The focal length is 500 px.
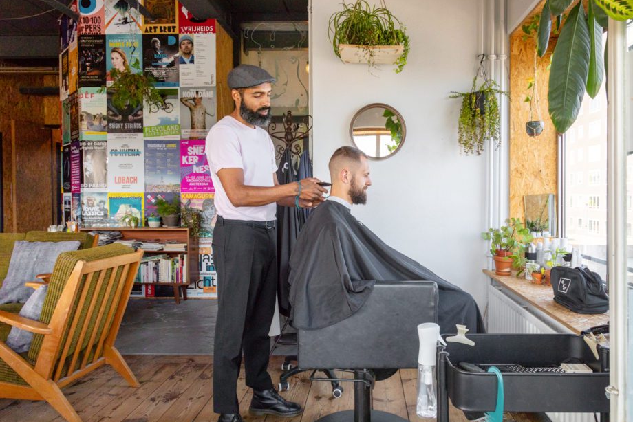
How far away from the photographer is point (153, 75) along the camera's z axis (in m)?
5.42

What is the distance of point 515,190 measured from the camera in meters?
3.10

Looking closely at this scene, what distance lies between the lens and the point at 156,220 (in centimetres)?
536

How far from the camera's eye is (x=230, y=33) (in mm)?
5774

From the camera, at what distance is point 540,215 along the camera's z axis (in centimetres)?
299

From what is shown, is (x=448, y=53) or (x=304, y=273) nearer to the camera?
(x=304, y=273)

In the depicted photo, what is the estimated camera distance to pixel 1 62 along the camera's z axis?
7.06 meters

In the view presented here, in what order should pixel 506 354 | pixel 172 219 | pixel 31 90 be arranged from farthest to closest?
pixel 31 90 > pixel 172 219 > pixel 506 354

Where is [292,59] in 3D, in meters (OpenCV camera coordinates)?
(-0.29, -1.82, 6.02)

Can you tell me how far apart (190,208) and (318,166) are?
261 cm

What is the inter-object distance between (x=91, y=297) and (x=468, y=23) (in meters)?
2.70

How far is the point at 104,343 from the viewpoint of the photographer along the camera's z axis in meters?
2.90

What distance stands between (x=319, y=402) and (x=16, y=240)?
2.35 metres

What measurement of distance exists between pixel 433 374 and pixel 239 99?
1.54 m

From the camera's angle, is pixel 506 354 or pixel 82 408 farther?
pixel 82 408

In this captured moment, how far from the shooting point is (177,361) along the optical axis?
332 cm

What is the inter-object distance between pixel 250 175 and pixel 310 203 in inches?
12.0

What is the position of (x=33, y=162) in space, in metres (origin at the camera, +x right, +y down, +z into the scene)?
(-4.32, -0.74, 7.78)

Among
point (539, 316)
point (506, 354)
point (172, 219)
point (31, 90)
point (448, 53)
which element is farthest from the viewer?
point (31, 90)

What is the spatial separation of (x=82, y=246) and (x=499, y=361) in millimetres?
2957

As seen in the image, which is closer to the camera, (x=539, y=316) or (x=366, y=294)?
(x=366, y=294)

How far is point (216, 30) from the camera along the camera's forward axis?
5421 millimetres

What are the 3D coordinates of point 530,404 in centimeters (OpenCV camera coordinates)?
(45, 41, 105)
